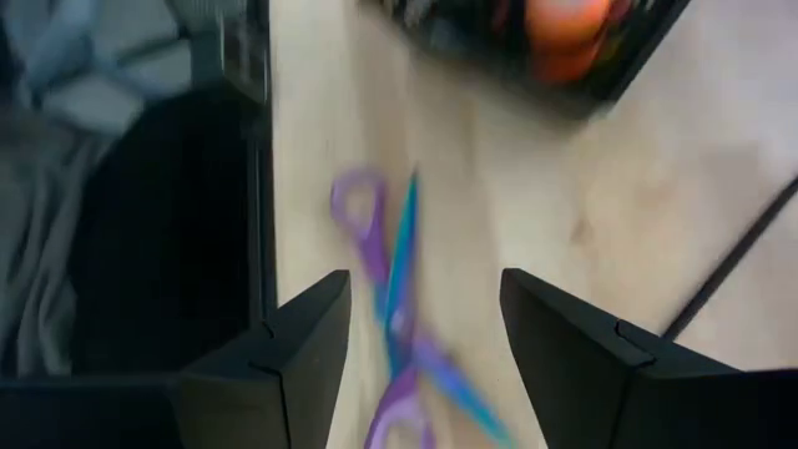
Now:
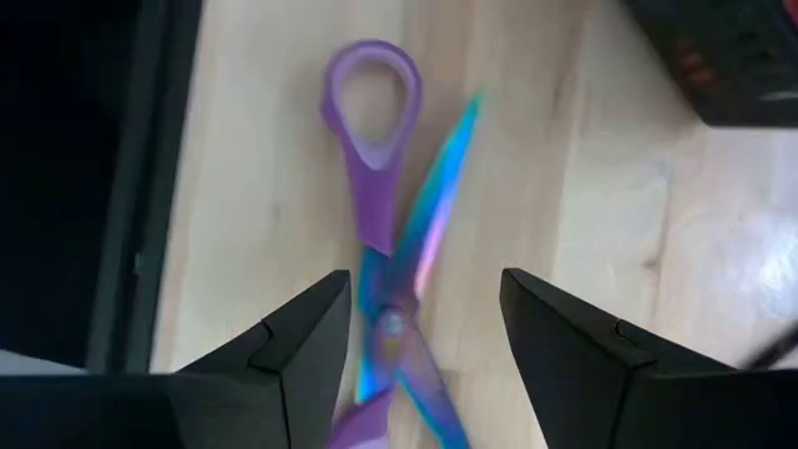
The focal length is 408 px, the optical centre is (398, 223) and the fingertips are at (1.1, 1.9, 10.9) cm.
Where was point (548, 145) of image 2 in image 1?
[473, 186]
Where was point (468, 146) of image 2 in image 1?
[417, 198]
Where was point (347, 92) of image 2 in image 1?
[347, 201]
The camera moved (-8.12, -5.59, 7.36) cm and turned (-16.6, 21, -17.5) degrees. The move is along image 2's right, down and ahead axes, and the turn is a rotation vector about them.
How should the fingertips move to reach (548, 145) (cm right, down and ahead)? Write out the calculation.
Same point in image 1: (473, 186)
Lens distortion: small
Without the rotation = (473, 186) rotated by (16.6, -21, 17.5) degrees = (350, 64)
Disparity in x = 350 − 548 = -198 px
Pixels from centre = 350 − 398 = -48 px
Depth = (focal length × move right − pixels from centre × move ahead) ÷ disparity = (408 × (-8.12) − (-48) × 7.36) ÷ (-198) = (-3312.96 − (-353.28)) ÷ (-198) = -2959.68 ÷ (-198) = 14.9 cm
Right of the camera = (x − centre x) × depth ÷ focal length = (548 − 398) × 14.9 ÷ 408 = 5.5 cm
Down from the camera = (y − centre y) × depth ÷ focal length = (145 − 223) × 14.9 ÷ 408 = -2.8 cm
Offset = (right, down, depth) − fingertips = (5.5, -2.8, 14.9) − (1.1, 1.9, 10.9) = (4.4, -4.7, 4.0) cm
Would the fingertips close on that exact spot? no
